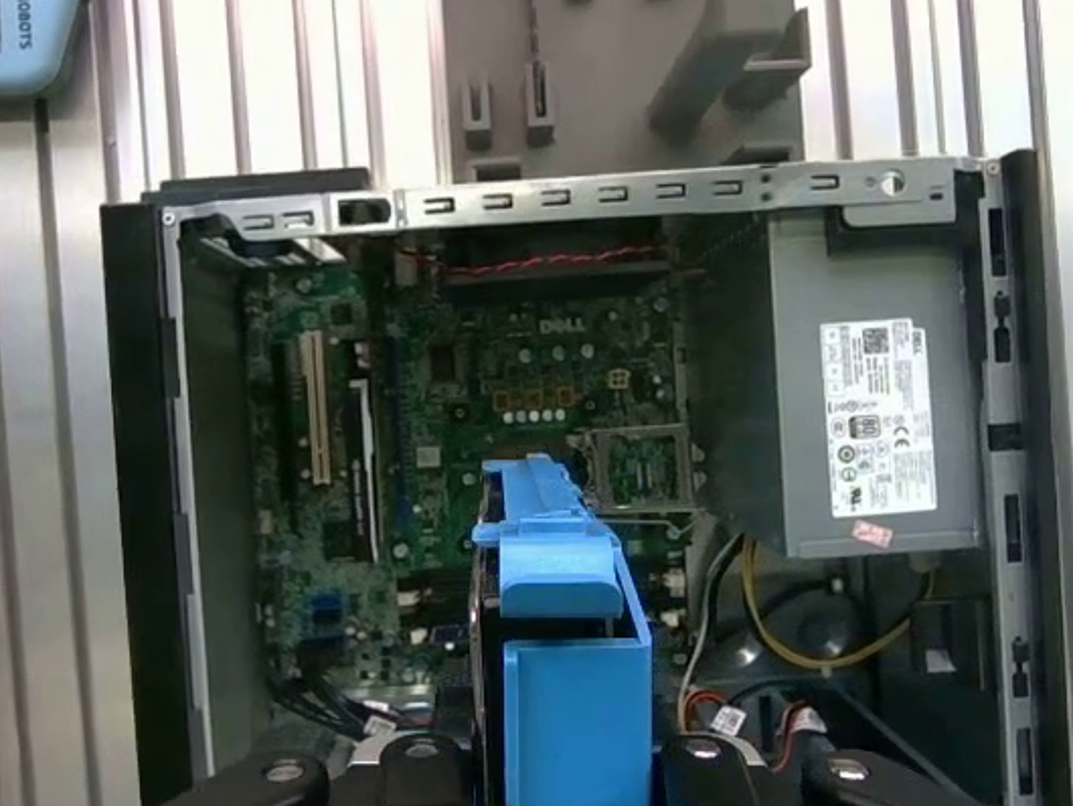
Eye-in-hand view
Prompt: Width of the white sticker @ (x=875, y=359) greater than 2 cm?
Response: yes

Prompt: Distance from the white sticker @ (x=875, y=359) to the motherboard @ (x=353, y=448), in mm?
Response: 236 mm

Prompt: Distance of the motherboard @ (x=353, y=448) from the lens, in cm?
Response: 39.1 cm

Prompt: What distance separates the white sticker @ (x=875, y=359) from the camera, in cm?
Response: 32.0 cm

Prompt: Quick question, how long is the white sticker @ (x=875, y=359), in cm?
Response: 7.7 cm

